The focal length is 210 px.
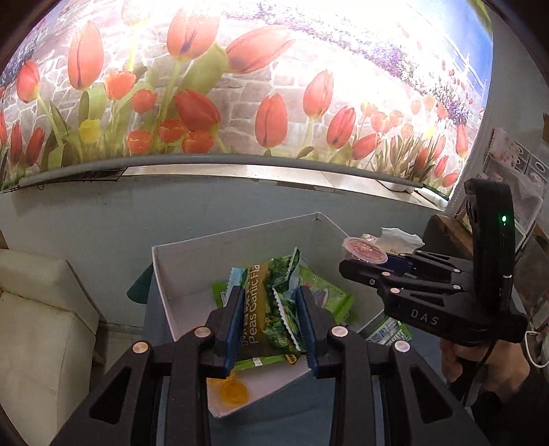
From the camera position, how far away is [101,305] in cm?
57.4

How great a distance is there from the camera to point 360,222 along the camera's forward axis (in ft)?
1.802

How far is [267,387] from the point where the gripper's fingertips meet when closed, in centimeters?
19.6

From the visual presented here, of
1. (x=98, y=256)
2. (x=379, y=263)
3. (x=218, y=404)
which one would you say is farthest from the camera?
(x=98, y=256)

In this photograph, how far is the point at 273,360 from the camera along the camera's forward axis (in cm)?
25.8

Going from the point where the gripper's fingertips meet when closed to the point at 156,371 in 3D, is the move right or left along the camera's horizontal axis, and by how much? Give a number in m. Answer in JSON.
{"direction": "left", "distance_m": 0.044}

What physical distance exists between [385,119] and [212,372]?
0.516m

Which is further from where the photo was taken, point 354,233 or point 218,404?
point 354,233

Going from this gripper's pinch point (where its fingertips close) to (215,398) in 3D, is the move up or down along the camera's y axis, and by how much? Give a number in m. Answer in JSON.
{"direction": "down", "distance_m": 0.170}

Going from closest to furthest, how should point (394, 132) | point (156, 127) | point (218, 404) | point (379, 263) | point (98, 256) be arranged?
point (379, 263) → point (218, 404) → point (156, 127) → point (394, 132) → point (98, 256)

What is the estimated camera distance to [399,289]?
0.127m

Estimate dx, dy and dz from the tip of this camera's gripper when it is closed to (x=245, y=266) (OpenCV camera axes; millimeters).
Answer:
(-43, 13, 217)

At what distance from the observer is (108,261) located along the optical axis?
45.7 cm

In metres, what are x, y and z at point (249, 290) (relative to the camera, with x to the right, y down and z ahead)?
(-0.012, 0.027, 0.108)

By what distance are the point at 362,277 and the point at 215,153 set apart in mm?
302

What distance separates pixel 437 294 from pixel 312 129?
1.147ft

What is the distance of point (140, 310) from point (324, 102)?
820 millimetres

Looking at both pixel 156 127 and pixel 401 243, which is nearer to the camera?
pixel 156 127

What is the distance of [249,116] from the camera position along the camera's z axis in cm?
31.3

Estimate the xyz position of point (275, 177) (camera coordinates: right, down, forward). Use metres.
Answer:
(0.007, -0.129, 0.438)

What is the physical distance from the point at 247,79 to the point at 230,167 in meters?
0.201

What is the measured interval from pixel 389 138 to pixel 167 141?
0.475 m

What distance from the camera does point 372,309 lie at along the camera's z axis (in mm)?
305

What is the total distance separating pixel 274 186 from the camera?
0.434 metres

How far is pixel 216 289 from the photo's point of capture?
329 mm

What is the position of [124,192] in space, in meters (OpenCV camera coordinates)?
(-0.313, -0.095, 0.360)

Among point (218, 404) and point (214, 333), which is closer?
point (214, 333)
